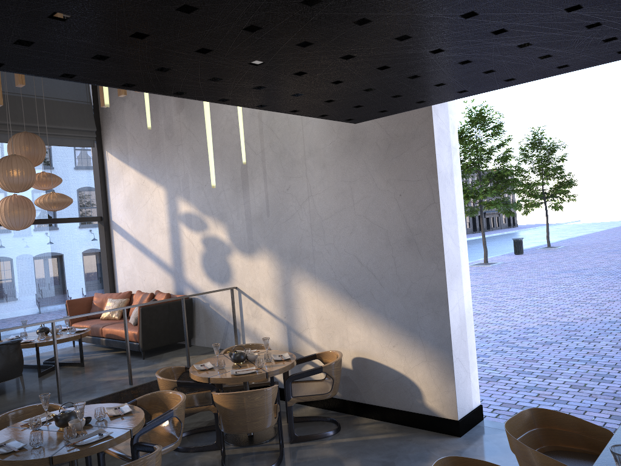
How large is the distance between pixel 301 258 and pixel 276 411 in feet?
6.25

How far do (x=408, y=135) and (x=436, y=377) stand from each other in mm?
2355

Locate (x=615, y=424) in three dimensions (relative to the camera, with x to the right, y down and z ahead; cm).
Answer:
(293, 183, 516)

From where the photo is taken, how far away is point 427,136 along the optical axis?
5.09m

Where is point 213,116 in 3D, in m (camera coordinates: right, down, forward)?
(-1.29, -1.54, 7.14)

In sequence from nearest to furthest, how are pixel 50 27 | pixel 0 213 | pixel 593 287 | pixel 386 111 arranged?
1. pixel 50 27
2. pixel 386 111
3. pixel 0 213
4. pixel 593 287

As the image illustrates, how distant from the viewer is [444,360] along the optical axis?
512cm

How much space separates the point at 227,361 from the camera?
5638 millimetres

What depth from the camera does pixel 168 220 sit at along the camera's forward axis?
26.1 feet

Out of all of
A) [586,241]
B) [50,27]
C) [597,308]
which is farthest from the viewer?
[586,241]

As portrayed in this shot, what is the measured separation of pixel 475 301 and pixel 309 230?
827 centimetres

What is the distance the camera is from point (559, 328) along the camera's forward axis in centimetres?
942

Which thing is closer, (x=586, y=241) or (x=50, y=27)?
(x=50, y=27)

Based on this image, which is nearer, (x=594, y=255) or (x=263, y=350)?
(x=263, y=350)

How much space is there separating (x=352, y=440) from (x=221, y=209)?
11.3 feet

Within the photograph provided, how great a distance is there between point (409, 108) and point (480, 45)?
38 centimetres

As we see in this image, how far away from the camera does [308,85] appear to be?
864 mm

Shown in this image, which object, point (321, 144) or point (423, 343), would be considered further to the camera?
point (321, 144)

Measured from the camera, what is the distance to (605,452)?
6.92ft

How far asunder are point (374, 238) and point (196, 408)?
8.00ft

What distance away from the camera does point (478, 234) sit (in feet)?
181

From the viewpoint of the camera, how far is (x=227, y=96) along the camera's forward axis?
888 mm

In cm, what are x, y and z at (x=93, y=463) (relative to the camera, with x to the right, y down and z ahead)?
(-208, 222, 517)
